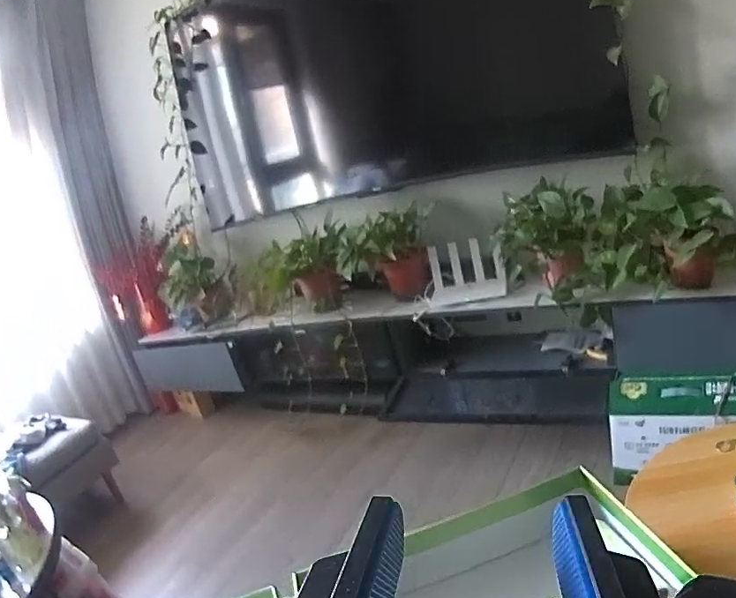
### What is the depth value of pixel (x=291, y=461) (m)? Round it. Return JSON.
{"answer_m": 1.8}

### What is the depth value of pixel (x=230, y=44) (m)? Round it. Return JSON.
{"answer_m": 1.9}

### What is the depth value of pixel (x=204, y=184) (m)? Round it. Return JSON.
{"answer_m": 2.2}

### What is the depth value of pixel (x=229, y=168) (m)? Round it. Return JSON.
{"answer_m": 2.1}

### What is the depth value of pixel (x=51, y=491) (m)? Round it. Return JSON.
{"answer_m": 1.5}

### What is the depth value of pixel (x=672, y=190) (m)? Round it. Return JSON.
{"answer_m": 1.1}

